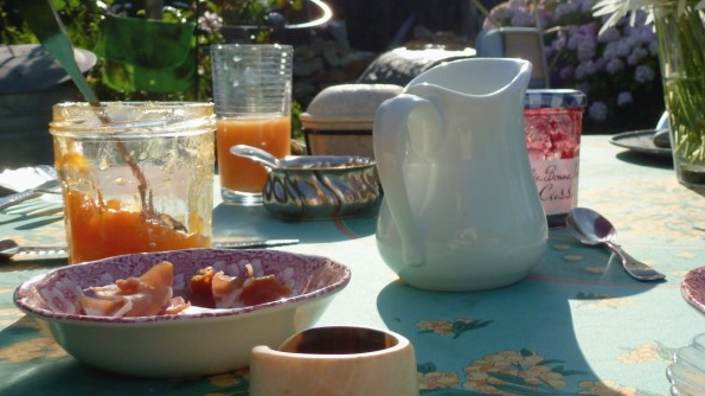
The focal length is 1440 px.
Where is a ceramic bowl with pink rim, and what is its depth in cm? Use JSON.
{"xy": [183, 330], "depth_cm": 64.7}
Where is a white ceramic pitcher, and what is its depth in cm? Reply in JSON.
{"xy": [460, 178], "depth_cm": 82.0}
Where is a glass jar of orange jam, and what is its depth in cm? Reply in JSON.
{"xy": [134, 176], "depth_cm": 82.8}
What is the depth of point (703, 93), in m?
1.159
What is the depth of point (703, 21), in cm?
115.9
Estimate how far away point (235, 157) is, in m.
1.157
